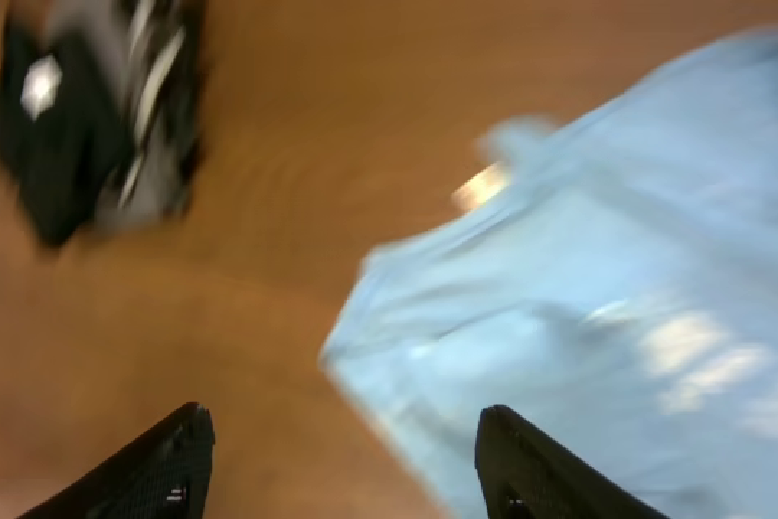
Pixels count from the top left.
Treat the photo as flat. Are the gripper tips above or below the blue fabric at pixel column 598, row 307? Below.
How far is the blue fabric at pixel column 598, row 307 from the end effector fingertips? 288 millimetres.
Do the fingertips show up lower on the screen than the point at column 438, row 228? Yes.
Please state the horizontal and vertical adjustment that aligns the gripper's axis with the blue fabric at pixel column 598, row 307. 175 millimetres right, then 94 millimetres down.
